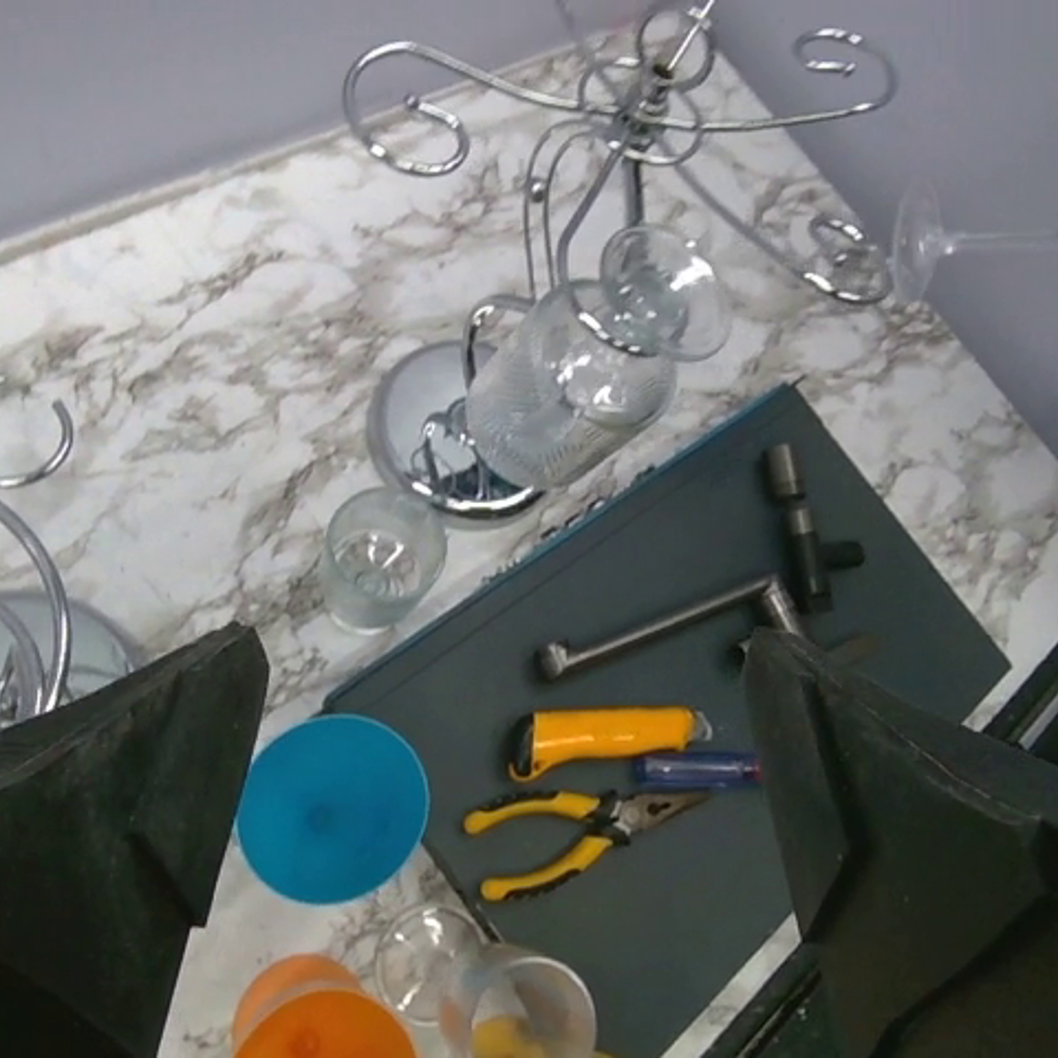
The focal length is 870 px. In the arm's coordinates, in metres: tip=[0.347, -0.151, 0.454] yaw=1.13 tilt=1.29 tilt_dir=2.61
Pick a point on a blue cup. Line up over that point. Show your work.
Blue cup: at (336, 803)
Where the gripper would land: (340, 812)
Gap right in the image ≈ -0.002 m
Gap up in the image ≈ 0.005 m
Image right, in the arm's axes = (cos(yaw), sin(yaw)) = (cos(1.13), sin(1.13)) = (0.427, 0.904)
Image up, in the arm's axes = (-sin(yaw), cos(yaw)) = (-0.904, 0.427)
Move = gap right × image right + gap up × image up = -0.002 × (0.427, 0.904) + 0.005 × (-0.904, 0.427) = (-0.005, 0.000) m
Goal = tip + move = (0.347, -0.151) + (-0.005, 0.000) = (0.342, -0.151) m
Distance to move = √((-0.005)² + 0.000²) = 0.005 m
Lined up before the move (within 0.02 m)? 0.005 < 0.02, so yes
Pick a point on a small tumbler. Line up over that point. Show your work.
Small tumbler: at (384, 549)
Where the gripper would land: (340, 812)
Gap right in the image ≈ 0.016 m
Gap up in the image ≈ 0.150 m
Image right, in the arm's axes = (cos(yaw), sin(yaw)) = (cos(1.13), sin(1.13)) = (0.427, 0.904)
Image up, in the arm's axes = (-sin(yaw), cos(yaw)) = (-0.904, 0.427)
Move = gap right × image right + gap up × image up = 0.016 × (0.427, 0.904) + 0.150 × (-0.904, 0.427) = (-0.129, 0.079) m
Goal = tip + move = (0.347, -0.151) + (-0.129, 0.079) = (0.218, -0.072) m
Distance to move = √((-0.129)² + 0.079²) = 0.151 m
Lined up before the move (within 0.02 m)? 0.151 ≥ 0.02, so no
